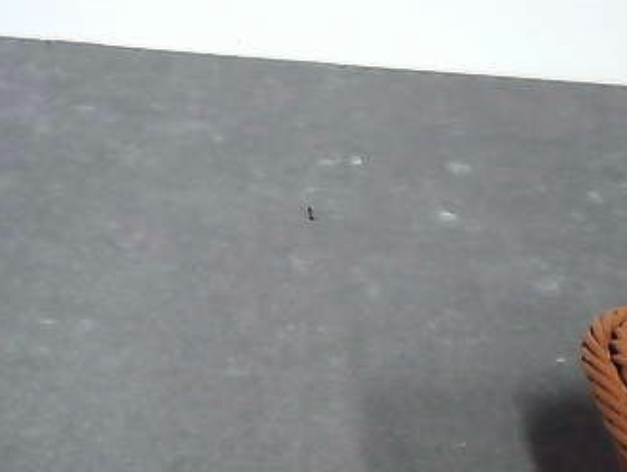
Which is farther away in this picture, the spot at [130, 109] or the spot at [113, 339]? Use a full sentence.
Comparing the spot at [130, 109] with the spot at [113, 339], the object at greater depth is the spot at [130, 109].
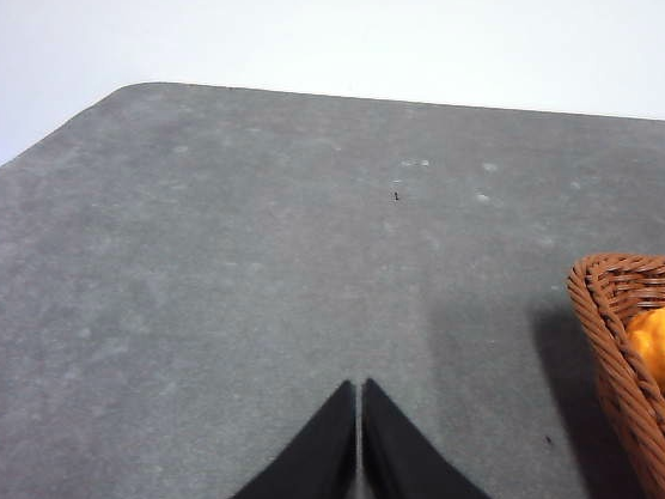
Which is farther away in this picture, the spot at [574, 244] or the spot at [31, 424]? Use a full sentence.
Comparing the spot at [574, 244] with the spot at [31, 424], the object at greater depth is the spot at [574, 244].
